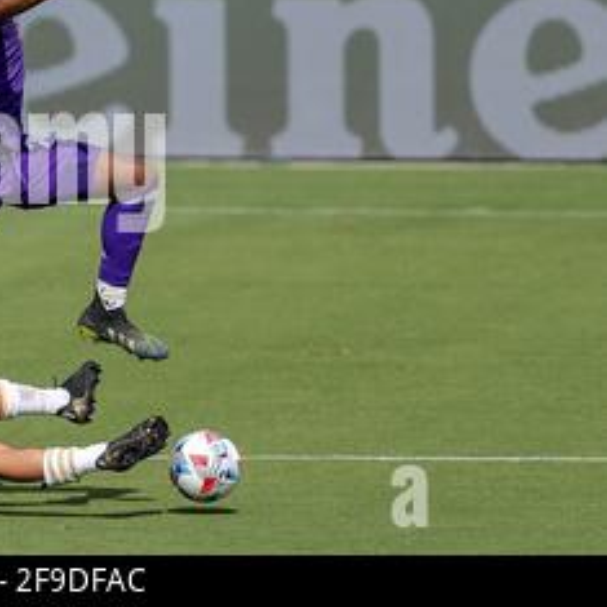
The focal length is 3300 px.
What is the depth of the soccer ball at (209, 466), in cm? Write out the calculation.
Endpoints: (205, 429), (205, 503)
Real size: about 29.9 cm
Apparent size = 503 - 429 = 74 px
Depth = focal length * real size / apparent size = 3300 * 29.9 / 74 = 1333.4 cm
